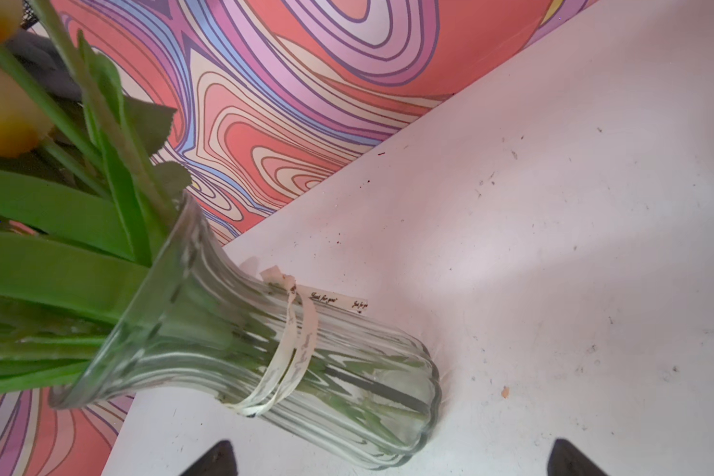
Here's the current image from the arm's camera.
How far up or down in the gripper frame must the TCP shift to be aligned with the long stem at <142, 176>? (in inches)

up by 2.5 inches

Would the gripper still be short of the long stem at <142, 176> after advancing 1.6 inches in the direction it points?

yes

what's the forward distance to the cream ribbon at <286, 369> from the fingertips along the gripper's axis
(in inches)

approximately 2.7 inches

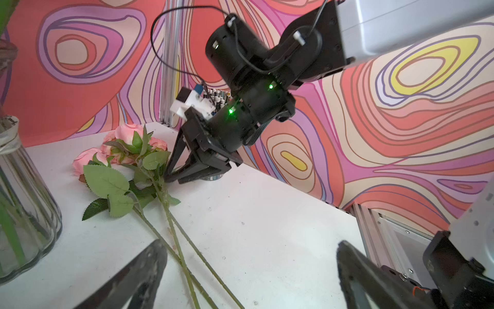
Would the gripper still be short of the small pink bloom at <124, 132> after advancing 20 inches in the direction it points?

no

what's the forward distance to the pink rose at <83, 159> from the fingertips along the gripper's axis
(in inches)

approximately 8.3 inches

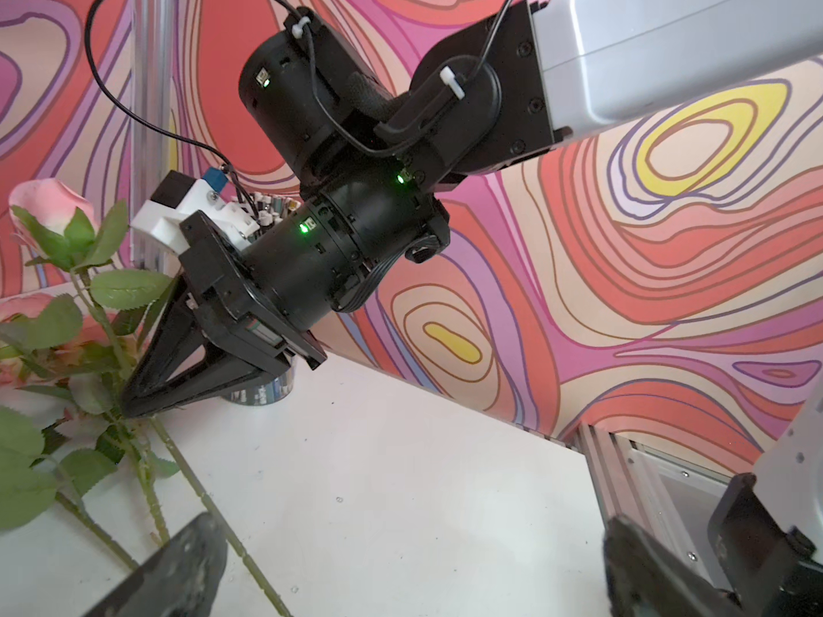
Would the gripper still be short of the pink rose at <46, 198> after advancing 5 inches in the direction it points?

yes

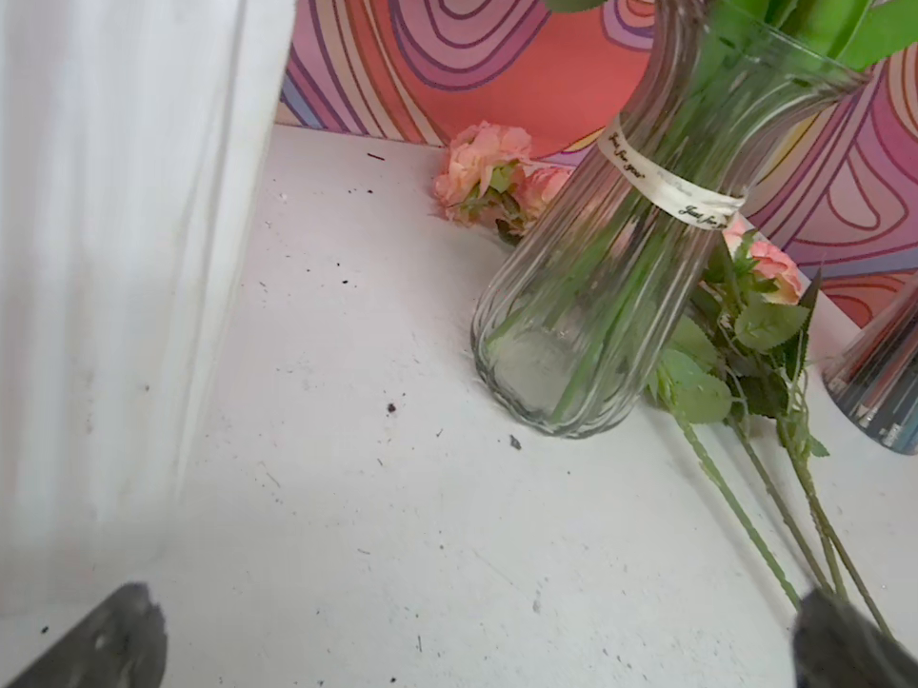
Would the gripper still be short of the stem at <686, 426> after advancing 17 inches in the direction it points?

no

